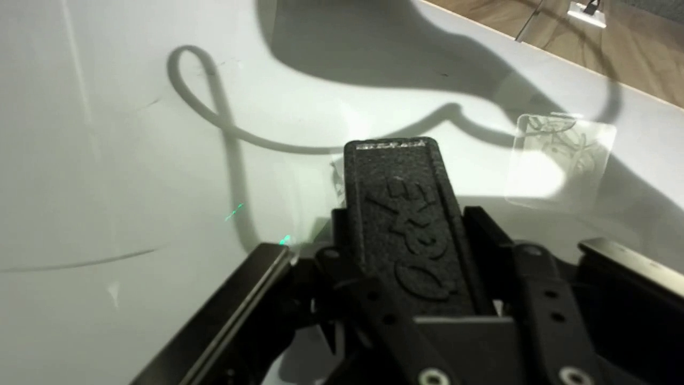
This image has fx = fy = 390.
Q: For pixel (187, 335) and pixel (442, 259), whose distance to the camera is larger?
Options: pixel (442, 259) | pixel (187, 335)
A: pixel (442, 259)
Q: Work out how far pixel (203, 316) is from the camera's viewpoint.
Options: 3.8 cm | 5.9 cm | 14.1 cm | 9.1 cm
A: 9.1 cm
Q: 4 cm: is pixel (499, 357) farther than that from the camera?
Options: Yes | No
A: Yes
